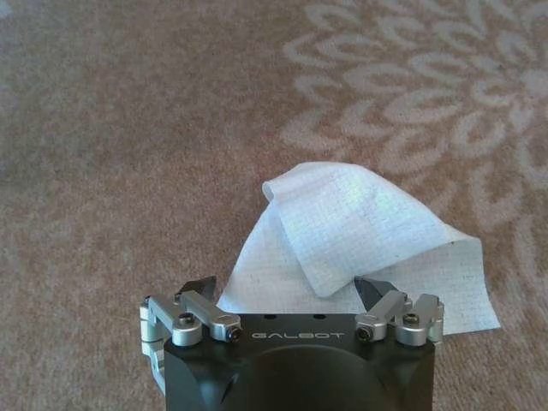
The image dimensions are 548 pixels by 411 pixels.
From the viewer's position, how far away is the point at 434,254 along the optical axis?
0.22 m

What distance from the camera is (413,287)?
0.22 metres

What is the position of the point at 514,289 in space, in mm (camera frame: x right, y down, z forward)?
(152, 51, 207)

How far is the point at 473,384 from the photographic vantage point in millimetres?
186

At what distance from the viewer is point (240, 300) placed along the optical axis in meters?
0.22

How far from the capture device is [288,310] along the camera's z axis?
215 mm

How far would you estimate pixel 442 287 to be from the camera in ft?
0.71

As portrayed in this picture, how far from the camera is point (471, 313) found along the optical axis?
212mm

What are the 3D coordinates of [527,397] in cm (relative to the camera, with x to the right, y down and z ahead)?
(14.2, 10.4, 18.4)

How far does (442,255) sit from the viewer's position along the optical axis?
0.22 m

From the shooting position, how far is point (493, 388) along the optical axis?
0.608 ft

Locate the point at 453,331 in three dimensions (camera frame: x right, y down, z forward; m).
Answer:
(0.116, 0.078, 0.209)
